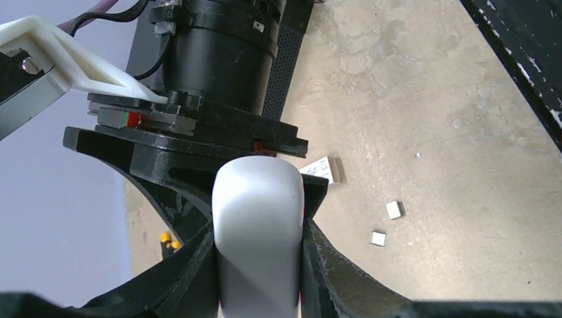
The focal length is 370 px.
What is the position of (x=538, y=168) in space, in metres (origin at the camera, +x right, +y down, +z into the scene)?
(0.196, 0.008, 0.281)

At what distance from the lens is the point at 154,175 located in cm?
13.6

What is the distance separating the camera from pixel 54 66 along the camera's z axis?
129 millimetres

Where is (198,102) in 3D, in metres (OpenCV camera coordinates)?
(-0.032, -0.022, 0.145)

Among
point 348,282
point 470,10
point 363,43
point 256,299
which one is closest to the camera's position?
point 348,282

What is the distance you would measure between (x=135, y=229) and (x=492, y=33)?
0.68m

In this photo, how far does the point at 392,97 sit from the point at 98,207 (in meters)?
0.66

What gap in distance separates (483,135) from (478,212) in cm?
6.5

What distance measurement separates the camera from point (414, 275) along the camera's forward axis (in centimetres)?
33.6

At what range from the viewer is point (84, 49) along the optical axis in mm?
134

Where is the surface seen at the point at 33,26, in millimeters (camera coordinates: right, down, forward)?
(-80, -43, 121)

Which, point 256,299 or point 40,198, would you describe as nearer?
point 256,299

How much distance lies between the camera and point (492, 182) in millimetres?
302

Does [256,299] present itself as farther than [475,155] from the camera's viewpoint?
No

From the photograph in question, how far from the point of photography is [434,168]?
337mm

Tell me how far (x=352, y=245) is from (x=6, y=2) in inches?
29.64

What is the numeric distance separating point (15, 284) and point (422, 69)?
27.56 inches

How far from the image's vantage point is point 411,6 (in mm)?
376

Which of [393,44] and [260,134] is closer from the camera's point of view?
[260,134]

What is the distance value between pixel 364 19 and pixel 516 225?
260mm

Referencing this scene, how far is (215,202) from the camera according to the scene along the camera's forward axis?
0.11 meters

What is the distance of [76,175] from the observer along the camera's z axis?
781mm

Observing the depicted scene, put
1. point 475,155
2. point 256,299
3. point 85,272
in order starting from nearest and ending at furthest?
point 256,299, point 475,155, point 85,272
